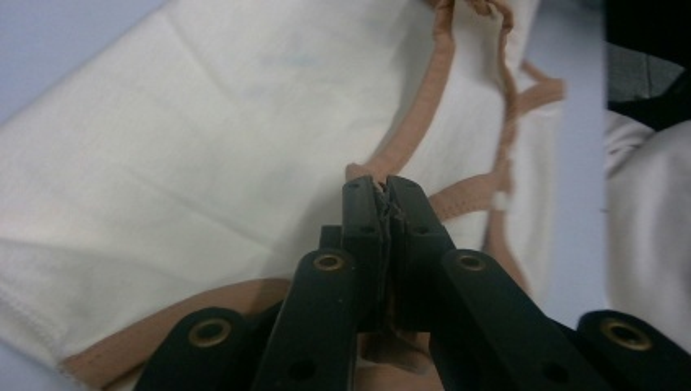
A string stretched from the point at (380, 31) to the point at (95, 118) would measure 14.9cm.
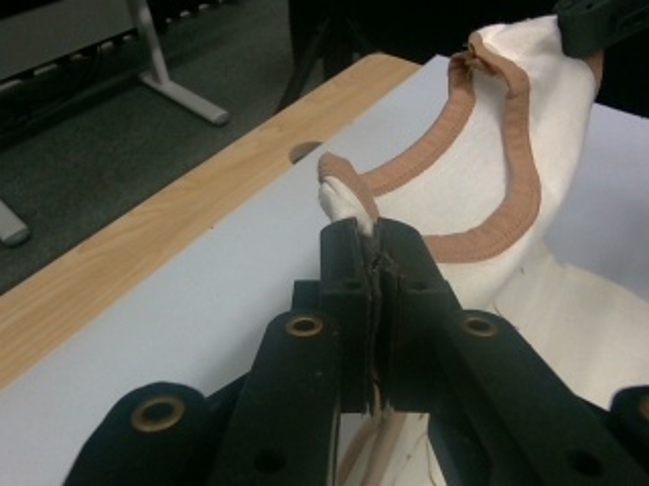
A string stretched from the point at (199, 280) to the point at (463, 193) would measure 23.1cm.
